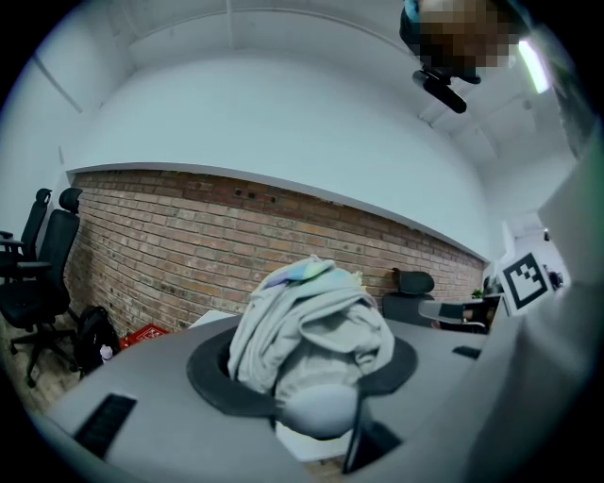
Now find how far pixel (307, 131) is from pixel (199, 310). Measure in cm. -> 115 cm
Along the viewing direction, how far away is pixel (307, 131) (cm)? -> 70 cm
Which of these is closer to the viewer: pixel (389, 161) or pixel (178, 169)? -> Pixel (178, 169)
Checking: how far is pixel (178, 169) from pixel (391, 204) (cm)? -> 124 cm
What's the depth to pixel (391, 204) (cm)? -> 75 cm
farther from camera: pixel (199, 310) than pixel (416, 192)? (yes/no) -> No
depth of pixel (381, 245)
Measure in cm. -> 86 cm
